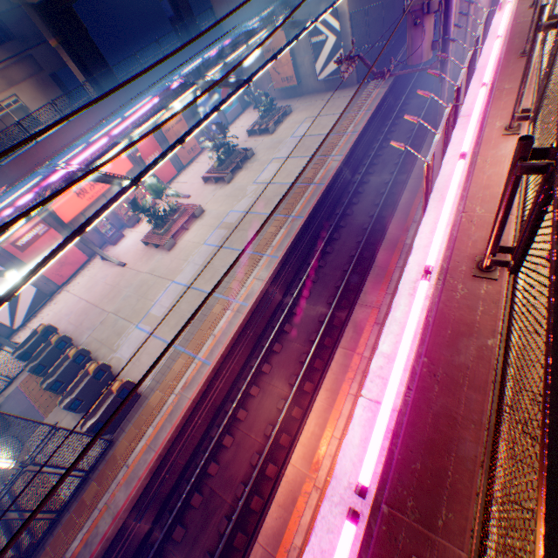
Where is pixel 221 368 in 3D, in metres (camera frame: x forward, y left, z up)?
(11.99, 2.47, -3.82)

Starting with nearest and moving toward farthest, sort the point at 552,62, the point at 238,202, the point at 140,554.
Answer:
the point at 552,62
the point at 140,554
the point at 238,202

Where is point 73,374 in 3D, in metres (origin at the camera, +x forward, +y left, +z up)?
(13.16, 9.64, -4.47)

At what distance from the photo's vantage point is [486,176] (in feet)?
11.3

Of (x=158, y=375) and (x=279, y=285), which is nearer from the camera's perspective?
(x=158, y=375)

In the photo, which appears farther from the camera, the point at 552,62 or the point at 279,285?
the point at 279,285

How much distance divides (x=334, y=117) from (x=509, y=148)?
21.6 metres

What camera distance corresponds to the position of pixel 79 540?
910 centimetres

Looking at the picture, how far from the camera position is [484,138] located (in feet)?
12.8

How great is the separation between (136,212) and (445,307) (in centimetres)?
1860

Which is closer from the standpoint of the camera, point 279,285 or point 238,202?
point 279,285

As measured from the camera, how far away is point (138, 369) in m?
12.7

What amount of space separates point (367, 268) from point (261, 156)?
539 inches

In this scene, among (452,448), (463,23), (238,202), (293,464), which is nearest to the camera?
(452,448)

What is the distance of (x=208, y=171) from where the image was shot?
876 inches

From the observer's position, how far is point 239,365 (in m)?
12.5

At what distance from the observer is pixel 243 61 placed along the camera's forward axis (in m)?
3.81

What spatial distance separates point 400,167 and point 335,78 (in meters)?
13.6

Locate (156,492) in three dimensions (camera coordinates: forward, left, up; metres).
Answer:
(10.00, 4.37, -7.61)

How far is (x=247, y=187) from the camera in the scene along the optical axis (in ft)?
65.0

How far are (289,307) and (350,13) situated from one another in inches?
917

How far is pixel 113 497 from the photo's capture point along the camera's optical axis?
9.62m

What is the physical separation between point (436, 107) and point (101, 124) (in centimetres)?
1898
